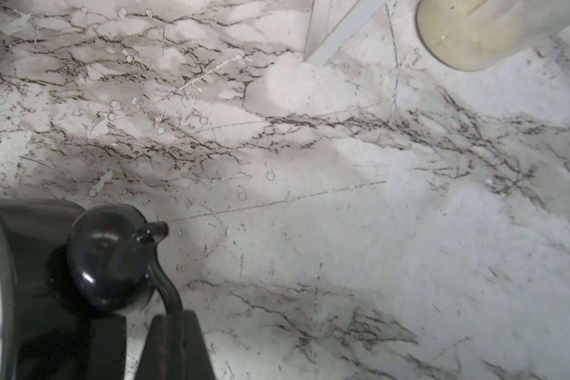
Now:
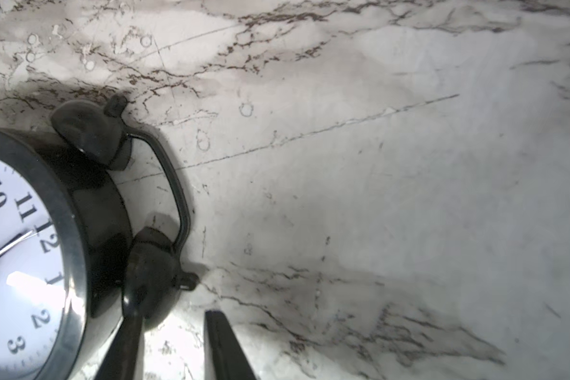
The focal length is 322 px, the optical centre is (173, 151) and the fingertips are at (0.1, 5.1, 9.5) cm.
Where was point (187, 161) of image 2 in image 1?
[230, 207]
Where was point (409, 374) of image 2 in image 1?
[370, 355]
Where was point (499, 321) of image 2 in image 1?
[413, 316]
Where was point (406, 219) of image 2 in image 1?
[364, 253]
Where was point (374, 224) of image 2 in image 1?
[347, 255]
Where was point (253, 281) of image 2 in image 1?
[275, 294]
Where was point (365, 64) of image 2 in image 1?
[338, 157]
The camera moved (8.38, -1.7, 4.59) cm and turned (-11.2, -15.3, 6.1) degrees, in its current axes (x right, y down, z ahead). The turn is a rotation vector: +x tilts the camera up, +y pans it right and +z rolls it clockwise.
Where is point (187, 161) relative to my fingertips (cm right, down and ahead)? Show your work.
In image 1: (230, 207)
Lens distortion: small
With the camera's turn undone = (230, 207) rotated by (11.2, 15.3, -6.1) degrees = (327, 134)
Disparity in x = 327 − 187 = 140 px
Pixels from centre = 327 − 173 = 154 px
Depth = (focal length × move right − pixels from centre × move ahead) ÷ disparity = (322 × 8.38 − 154 × 4.59) ÷ 140 = (2698.36 − 706.86) ÷ 140 = 1991.5 ÷ 140 = 14.2 cm
Right of the camera = (x − centre x) × depth ÷ focal length = (187 − 173) × 14.2 ÷ 322 = 0.6 cm
Down from the camera = (y − centre y) × depth ÷ focal length = (161 − 151) × 14.2 ÷ 322 = 0.4 cm
From the fingertips = (right, down, depth) − fingertips = (0.6, 0.4, 14.2) − (0.1, 5.1, 9.5) = (0.5, -4.7, 4.7) cm
Is that point where the fingertips would close? no
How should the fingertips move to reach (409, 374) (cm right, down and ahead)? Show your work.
In image 1: (370, 355)
Lens distortion: small
With the camera's turn undone = (370, 355) rotated by (11.2, 15.3, -6.1) degrees = (505, 283)
Disparity in x = 505 − 409 = 96 px
Pixels from centre = 505 − 173 = 332 px
Depth = (focal length × move right − pixels from centre × move ahead) ÷ disparity = (322 × 8.38 − 332 × 4.59) ÷ 96 = (2698.36 − 1523.88) ÷ 96 = 1174.48 ÷ 96 = 12.2 cm
Right of the camera ≈ 8.9 cm
Down from the camera ≈ 7.9 cm
From the fingertips = (right, down, depth) − fingertips = (8.9, 7.9, 12.2) − (0.1, 5.1, 9.5) = (8.8, 2.8, 2.7) cm
Is that point where the fingertips would close? no
